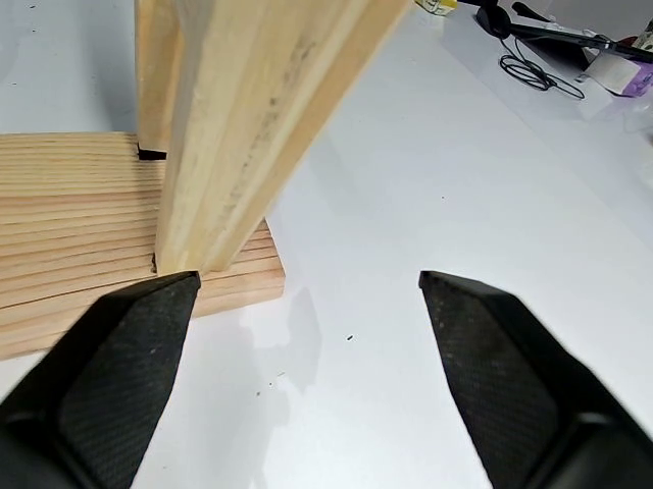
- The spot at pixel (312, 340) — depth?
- 186 millimetres from the camera.
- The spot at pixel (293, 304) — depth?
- 196 millimetres from the camera.
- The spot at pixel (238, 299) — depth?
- 180 millimetres from the camera.
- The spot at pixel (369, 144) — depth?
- 315 millimetres from the camera.
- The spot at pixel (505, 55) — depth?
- 584 millimetres from the camera.
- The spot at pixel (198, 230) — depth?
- 137 millimetres from the camera.
